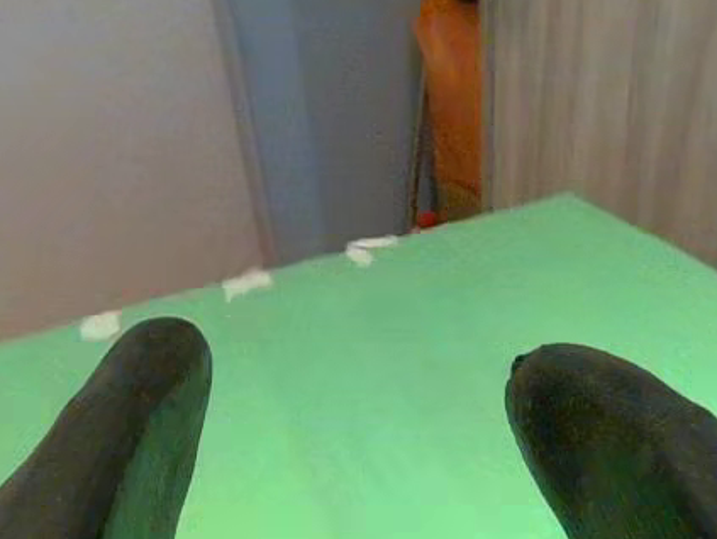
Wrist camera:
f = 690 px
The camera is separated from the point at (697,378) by 17.4 inches.
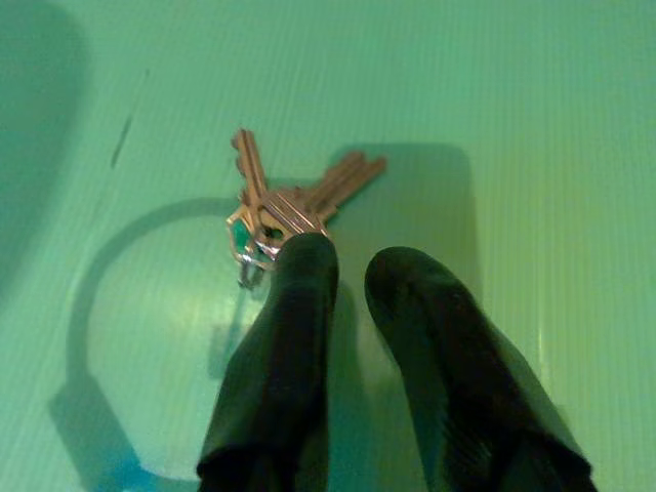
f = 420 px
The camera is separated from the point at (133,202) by 5.0 inches.
